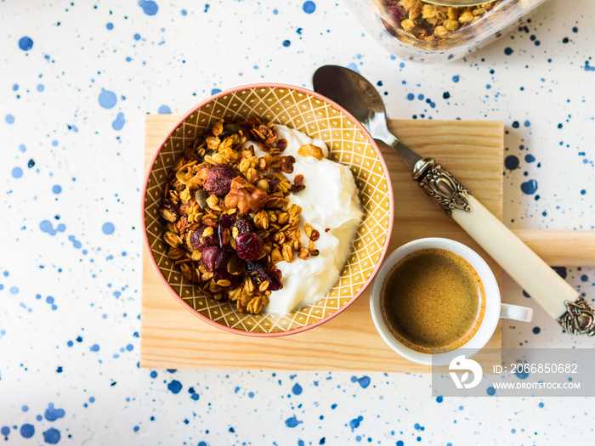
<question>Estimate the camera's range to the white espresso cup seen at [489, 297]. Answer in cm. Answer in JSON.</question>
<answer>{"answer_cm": 35.3}</answer>
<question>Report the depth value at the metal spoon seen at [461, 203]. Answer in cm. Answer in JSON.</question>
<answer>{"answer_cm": 35.9}</answer>
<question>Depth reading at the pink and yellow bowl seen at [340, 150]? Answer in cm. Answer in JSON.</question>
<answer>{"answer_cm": 35.7}</answer>
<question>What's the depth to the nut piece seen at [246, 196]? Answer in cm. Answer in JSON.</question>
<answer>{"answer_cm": 32.6}</answer>
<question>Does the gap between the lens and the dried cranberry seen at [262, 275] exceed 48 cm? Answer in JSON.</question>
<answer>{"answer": false}</answer>
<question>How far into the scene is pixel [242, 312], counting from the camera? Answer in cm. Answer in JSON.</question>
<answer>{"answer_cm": 34.4}</answer>
